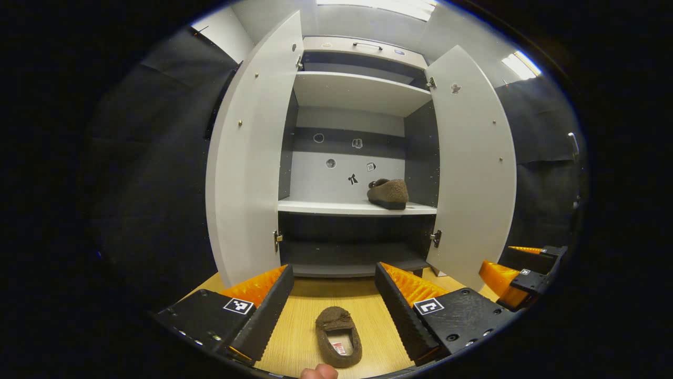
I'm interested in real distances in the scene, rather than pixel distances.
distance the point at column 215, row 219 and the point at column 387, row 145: 68.8 cm
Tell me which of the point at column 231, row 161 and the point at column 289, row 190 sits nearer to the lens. the point at column 231, row 161
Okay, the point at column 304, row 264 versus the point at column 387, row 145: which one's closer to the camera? the point at column 304, row 264
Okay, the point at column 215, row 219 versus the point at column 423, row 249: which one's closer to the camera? the point at column 215, row 219
